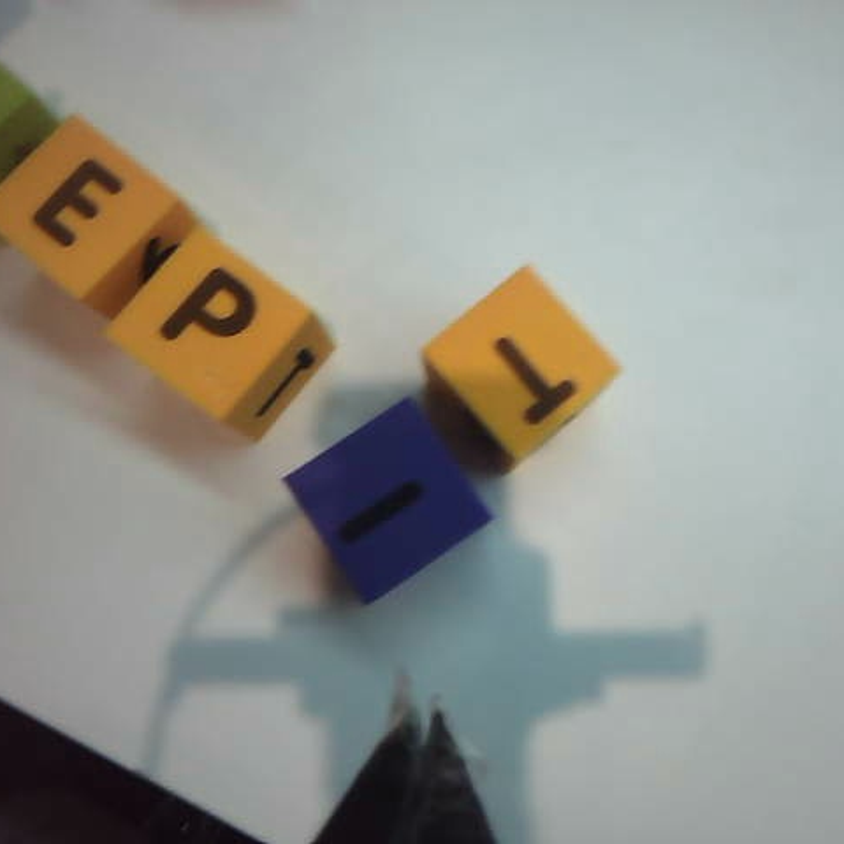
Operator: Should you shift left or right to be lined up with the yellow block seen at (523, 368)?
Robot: Right
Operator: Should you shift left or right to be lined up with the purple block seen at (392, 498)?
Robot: Left
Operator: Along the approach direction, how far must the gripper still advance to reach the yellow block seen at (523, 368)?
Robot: 18.2 cm
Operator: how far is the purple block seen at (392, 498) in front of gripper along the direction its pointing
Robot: 14.9 cm
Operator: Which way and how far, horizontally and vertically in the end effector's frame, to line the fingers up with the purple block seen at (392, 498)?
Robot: 2.9 cm left and 7.9 cm down
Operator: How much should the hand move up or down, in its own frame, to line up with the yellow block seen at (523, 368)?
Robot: 4.7 cm down
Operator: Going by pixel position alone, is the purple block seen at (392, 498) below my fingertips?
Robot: No
